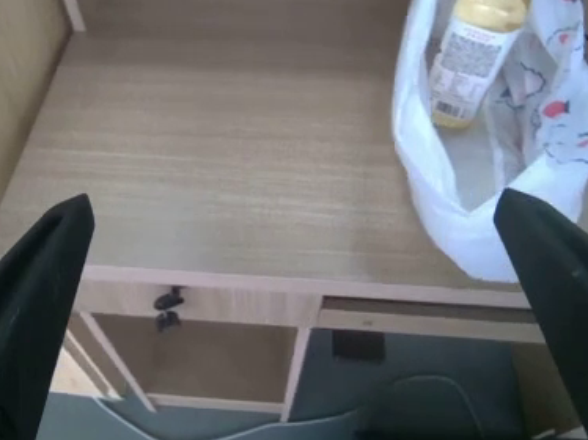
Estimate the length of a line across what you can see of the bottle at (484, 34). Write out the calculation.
Real size ≈ 6.0 cm
Endpoints: (452, 18), (510, 48)
Size in pixels = √((510 - 452)² + (48 - 18)²) = 65 px
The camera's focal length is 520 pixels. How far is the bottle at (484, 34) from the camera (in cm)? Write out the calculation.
Distance from the camera = focal length × real size / size in pixels = 520 × 6.0 / 65 = 48.0 cm
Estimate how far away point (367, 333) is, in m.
1.189
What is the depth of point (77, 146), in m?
0.548
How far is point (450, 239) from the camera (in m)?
0.420
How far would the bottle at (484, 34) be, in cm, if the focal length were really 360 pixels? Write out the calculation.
Distance from the camera = focal length × real size / size in pixels = 360 × 6.0 / 65 = 33.2 cm
